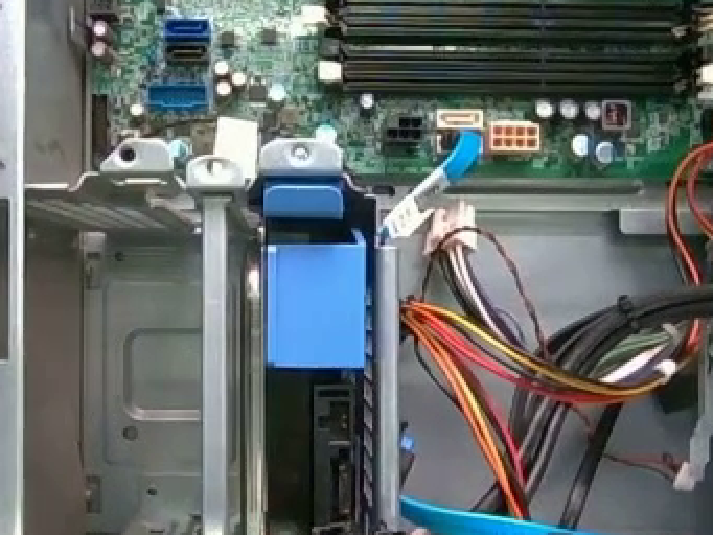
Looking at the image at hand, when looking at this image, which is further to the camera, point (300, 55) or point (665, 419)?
point (665, 419)

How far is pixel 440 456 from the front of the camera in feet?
1.095

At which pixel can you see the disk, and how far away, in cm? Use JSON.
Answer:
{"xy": [316, 366], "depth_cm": 17.6}

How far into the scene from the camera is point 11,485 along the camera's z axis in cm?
16.0

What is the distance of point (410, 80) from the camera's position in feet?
1.039

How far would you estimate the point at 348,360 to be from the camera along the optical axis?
0.579ft

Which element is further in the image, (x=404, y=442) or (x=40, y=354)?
(x=404, y=442)

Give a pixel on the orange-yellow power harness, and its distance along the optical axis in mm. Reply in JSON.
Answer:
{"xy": [507, 366], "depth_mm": 261}

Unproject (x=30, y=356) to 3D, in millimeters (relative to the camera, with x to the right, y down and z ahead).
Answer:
(-100, 27, 246)

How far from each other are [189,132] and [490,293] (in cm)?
13.3

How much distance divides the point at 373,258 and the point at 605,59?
0.181 m

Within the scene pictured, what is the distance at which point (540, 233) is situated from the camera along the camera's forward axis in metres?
0.336

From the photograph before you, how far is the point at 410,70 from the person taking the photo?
0.317 m

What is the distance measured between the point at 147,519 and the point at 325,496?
0.541 ft

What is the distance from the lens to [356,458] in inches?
7.20

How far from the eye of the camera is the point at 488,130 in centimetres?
32.1

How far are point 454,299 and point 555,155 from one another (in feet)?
0.223

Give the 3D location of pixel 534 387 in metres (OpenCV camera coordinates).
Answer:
(0.055, 0.038, 0.264)

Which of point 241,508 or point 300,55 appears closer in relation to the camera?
point 241,508
